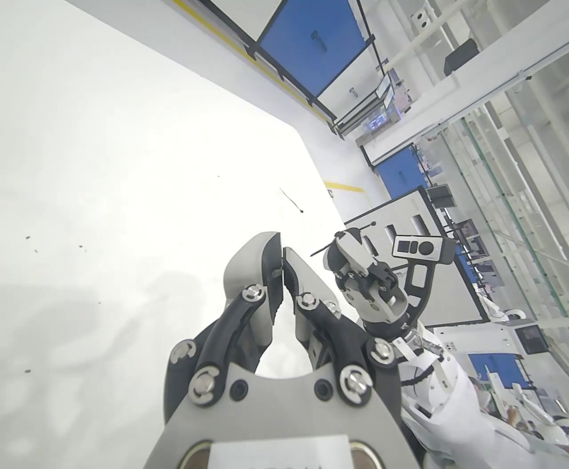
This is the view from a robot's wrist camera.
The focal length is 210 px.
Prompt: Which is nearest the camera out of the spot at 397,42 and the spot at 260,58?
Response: spot at 260,58

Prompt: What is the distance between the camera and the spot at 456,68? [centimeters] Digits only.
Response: 258

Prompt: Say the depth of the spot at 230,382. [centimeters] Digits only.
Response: 6

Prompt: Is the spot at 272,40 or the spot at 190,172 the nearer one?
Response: spot at 190,172

